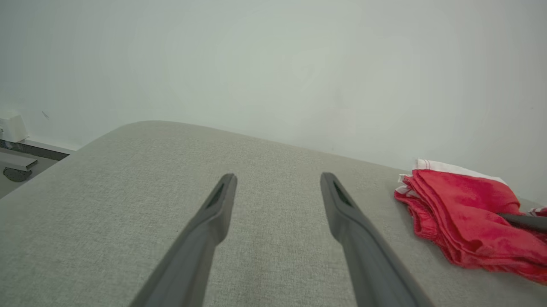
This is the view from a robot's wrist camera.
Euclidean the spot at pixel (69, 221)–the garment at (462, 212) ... 16.4 inches
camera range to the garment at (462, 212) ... 9.2 inches
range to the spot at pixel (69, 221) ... 7.5 inches
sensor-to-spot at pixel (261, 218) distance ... 9.1 inches
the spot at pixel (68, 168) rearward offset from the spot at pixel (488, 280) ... 1.6 inches
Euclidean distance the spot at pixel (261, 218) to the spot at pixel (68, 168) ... 10.2 inches
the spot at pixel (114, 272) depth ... 6.3 inches
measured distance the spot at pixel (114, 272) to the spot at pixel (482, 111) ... 34.3 inches
